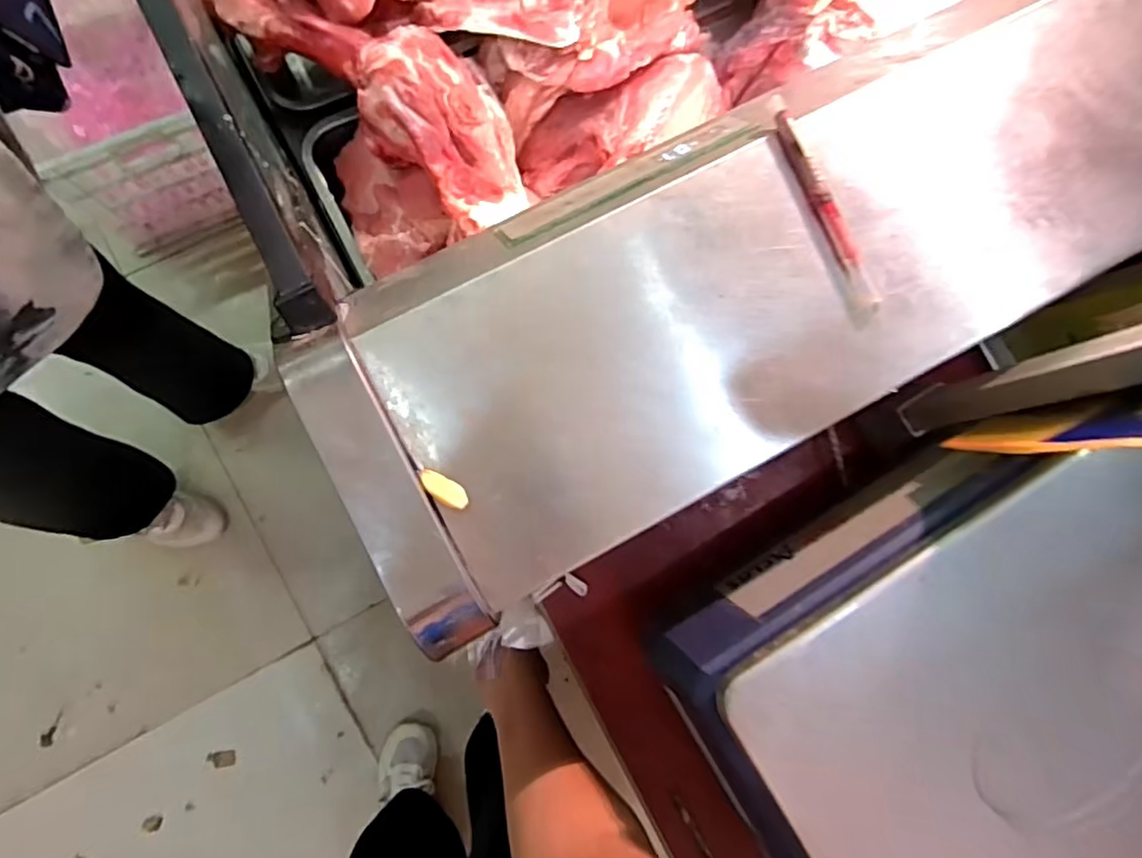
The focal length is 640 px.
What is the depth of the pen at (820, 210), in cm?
39.7
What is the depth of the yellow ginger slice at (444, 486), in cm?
35.8
